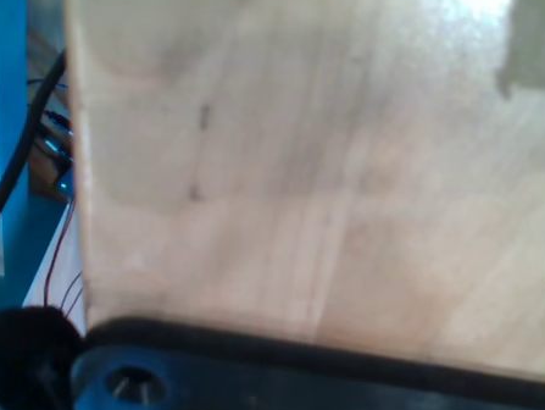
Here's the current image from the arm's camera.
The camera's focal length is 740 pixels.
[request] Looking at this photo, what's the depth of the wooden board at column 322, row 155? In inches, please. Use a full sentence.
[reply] The distance between the lens and the wooden board at column 322, row 155 is 4.2 in.
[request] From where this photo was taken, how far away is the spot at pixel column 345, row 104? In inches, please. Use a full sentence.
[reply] The spot at pixel column 345, row 104 appears at a camera distance of 4.0 in.
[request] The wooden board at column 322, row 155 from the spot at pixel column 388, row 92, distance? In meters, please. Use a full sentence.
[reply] In the real scene, the wooden board at column 322, row 155 and the spot at pixel column 388, row 92 are separated by 0.013 m, point to point.
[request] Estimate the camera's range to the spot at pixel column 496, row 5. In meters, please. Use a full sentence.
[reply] The camera sees the spot at pixel column 496, row 5 at a depth of 0.092 m.
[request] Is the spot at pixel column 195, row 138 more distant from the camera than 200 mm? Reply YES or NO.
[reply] NO
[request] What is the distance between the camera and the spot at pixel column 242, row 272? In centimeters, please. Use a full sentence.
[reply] The camera sees the spot at pixel column 242, row 272 at a depth of 12.2 cm.
